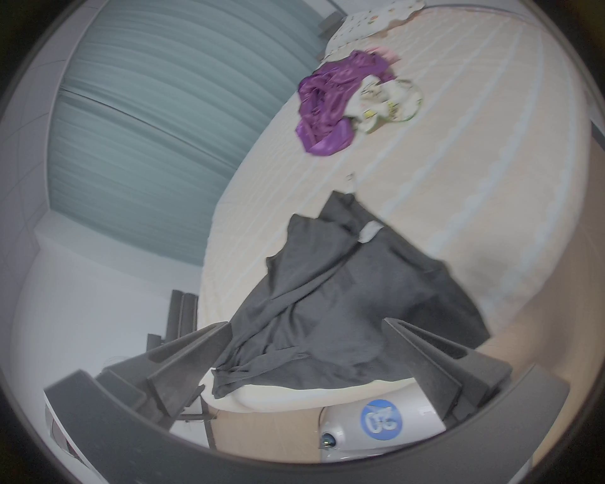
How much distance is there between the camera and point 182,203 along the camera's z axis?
154.0cm

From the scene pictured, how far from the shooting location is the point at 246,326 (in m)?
0.317

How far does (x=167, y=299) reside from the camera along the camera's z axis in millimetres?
1639

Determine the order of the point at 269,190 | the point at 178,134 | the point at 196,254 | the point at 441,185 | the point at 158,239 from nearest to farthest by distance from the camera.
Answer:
the point at 441,185
the point at 269,190
the point at 178,134
the point at 158,239
the point at 196,254

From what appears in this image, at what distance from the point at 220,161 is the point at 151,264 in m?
1.668

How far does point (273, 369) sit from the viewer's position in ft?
0.739

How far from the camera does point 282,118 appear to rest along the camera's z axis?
809 mm

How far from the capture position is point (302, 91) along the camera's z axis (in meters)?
0.361

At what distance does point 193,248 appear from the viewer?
6.522 feet

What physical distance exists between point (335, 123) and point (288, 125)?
49.2 centimetres

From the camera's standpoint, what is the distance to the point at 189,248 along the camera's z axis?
196.3 centimetres

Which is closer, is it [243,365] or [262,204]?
[243,365]

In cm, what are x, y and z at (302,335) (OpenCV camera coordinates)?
(0.0, 12.8, 20.7)

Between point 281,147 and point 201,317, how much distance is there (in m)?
0.827

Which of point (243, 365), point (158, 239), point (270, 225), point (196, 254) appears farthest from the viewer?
point (196, 254)

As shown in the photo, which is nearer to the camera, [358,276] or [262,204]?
[358,276]

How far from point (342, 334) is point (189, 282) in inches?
97.87

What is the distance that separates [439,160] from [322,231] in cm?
18.8

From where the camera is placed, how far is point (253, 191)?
0.635 m

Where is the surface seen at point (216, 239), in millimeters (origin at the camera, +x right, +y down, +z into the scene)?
(-480, -14, 857)

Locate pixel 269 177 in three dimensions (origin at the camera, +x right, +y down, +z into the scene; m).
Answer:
(-0.117, -0.229, 0.549)

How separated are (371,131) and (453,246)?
24.4cm

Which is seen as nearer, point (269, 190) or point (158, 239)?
point (269, 190)
